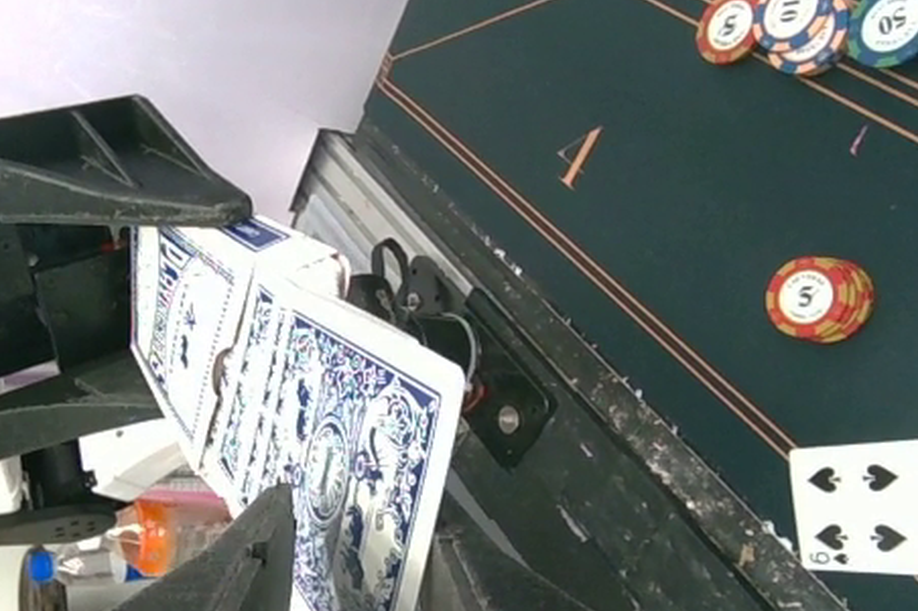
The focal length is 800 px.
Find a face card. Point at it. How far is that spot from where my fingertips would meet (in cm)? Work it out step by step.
Where the fingertips would meet: pixel (354, 503), depth ≈ 14.9 cm
Face card: pixel (900, 506), depth ≈ 38.0 cm
Forward = object depth - fingertip depth = 38.0 - 14.9 = 23.1 cm
Right of the fingertips ≈ 26.1 cm
Down from the fingertips ≈ 3.3 cm
Total distance = sqrt(forward^2 + right^2 + down^2) = sqrt(23.1^2 + 26.1^2 + 3.3^2) = 35.0 cm
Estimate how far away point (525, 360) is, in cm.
59.0
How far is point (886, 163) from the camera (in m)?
0.385
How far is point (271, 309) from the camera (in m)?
0.195
